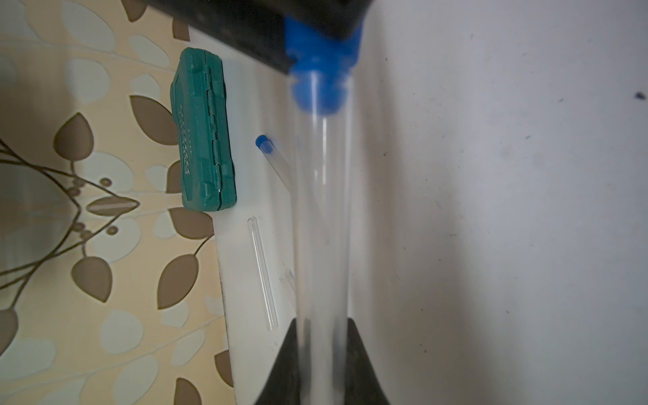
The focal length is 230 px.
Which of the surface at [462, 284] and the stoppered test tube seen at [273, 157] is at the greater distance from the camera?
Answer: The stoppered test tube seen at [273, 157].
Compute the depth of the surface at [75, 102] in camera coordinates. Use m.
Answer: Approx. 0.422 m.
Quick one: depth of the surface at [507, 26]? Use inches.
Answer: Approx. 4.0 in.
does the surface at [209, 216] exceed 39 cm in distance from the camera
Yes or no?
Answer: Yes.
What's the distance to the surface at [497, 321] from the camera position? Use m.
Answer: Approx. 0.118 m.
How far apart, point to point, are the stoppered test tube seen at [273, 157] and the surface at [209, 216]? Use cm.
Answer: Approx. 36.3 cm.
